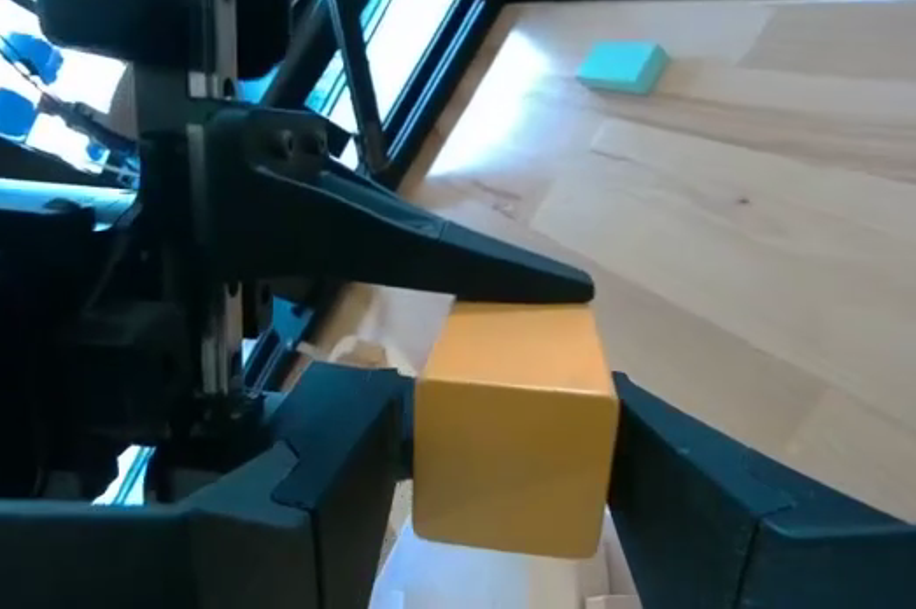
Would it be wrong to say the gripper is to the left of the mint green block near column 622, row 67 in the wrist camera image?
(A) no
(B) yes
A
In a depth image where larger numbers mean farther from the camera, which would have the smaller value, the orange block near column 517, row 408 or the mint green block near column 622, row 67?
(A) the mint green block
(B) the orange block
B
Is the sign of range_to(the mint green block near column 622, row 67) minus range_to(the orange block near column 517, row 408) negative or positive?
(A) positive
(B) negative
A
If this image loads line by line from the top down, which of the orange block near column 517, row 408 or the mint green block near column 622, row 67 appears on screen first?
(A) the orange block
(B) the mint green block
B
